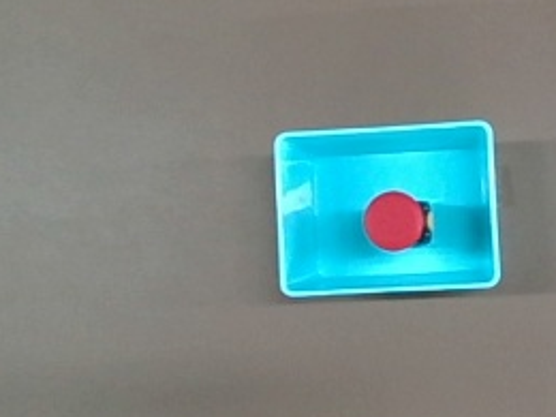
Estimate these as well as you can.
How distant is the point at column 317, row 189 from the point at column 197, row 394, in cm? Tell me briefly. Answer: approx 17.7 cm
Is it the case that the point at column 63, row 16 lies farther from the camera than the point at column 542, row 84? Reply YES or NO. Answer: YES.
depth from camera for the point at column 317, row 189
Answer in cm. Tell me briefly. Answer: The point at column 317, row 189 sits about 61.8 cm away.
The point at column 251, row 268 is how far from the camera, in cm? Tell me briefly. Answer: Roughly 63.1 cm.
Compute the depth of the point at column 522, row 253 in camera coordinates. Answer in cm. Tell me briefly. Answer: Somewhere near 57.7 cm.
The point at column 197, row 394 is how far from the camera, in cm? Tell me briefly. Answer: The depth is 63.7 cm.
